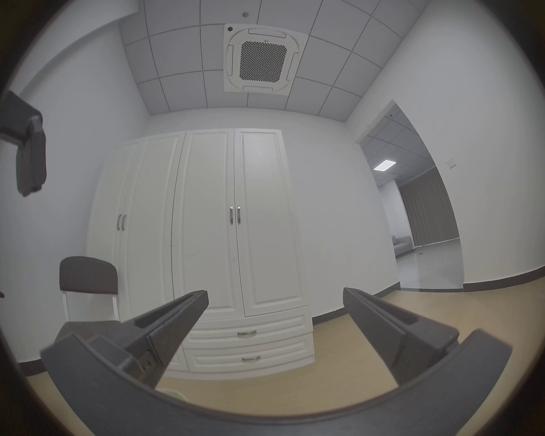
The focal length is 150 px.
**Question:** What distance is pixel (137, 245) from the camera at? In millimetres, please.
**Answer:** It's about 705mm away.

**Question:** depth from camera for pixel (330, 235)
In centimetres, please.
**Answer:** Roughly 157.3cm.

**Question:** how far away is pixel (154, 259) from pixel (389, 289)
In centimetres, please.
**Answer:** It comes to 255.9cm.

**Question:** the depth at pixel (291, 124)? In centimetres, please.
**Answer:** Looks like 197.4cm.

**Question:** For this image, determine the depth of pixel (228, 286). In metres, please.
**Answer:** Close to 0.768m.

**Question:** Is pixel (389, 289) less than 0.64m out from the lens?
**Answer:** no

